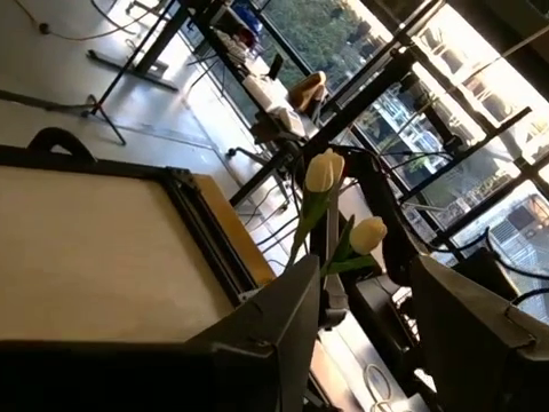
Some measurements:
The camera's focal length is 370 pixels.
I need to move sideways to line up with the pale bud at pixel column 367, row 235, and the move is 3.8 cm right.
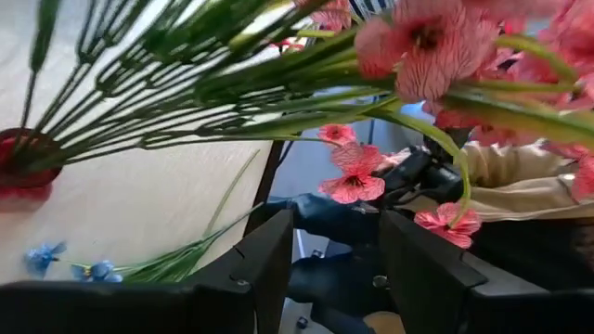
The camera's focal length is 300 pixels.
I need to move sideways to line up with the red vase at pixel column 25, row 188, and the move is 25.0 cm left.
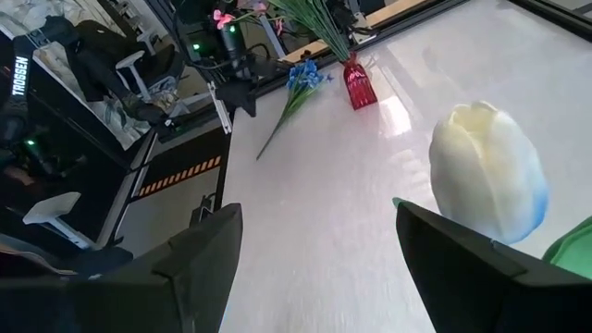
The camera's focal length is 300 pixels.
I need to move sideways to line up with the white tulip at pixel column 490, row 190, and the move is 4.6 cm right.
